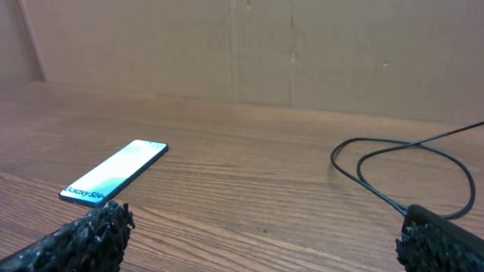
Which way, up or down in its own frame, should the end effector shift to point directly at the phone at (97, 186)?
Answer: down
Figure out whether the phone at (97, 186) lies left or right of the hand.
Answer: left
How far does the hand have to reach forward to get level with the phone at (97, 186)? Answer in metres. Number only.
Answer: 0.245
